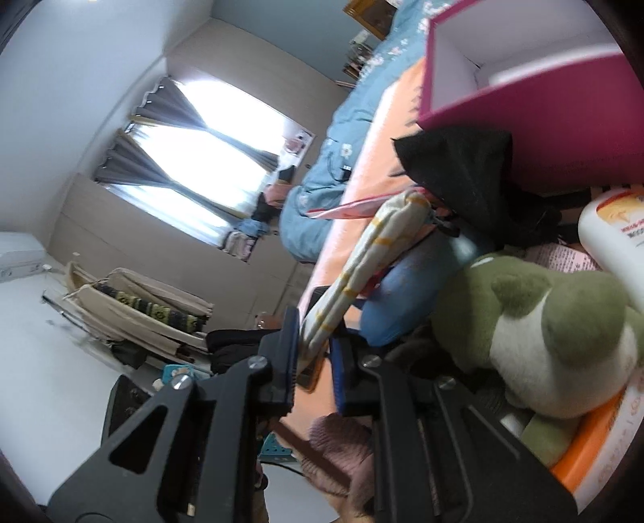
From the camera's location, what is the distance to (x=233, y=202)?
239.3cm

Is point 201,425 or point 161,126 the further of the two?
point 161,126

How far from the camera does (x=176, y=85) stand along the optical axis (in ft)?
6.58

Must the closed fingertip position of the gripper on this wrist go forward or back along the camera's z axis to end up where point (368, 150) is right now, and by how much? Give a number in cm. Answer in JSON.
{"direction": "forward", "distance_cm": 32.4}

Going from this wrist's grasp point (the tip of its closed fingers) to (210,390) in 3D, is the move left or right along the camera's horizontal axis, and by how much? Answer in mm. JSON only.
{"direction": "left", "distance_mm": 35}

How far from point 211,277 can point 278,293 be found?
0.63m

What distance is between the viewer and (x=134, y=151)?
6.149 feet

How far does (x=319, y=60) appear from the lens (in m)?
2.18

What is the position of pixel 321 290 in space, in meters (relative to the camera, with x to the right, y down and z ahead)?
(0.014, 0.056, 0.361)

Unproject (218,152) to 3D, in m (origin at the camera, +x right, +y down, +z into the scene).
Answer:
(-0.960, -1.016, 2.272)

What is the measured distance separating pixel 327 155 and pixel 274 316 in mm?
1522

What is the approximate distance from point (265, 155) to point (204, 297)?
1542mm

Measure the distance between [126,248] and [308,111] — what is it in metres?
2.23

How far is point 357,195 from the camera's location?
0.41 meters

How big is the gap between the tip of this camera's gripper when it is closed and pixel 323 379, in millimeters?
191

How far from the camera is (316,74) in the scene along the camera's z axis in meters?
2.34

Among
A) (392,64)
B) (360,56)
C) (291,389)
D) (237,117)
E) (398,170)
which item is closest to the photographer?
(291,389)

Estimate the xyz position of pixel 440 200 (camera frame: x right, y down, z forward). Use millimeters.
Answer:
(77, -30, 132)

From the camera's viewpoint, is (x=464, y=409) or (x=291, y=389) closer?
(x=464, y=409)

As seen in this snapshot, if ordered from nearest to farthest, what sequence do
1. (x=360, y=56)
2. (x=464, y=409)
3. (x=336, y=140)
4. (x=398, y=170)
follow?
(x=464, y=409)
(x=398, y=170)
(x=336, y=140)
(x=360, y=56)

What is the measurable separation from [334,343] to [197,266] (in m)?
2.12

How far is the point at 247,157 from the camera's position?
2395 mm

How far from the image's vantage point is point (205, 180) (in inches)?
88.62

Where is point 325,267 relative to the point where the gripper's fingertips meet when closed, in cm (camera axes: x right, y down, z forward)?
(2.1, -1.1, 26.3)

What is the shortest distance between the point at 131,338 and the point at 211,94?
246.0 centimetres

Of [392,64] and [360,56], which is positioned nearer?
[392,64]

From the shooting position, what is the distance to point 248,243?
7.160 feet
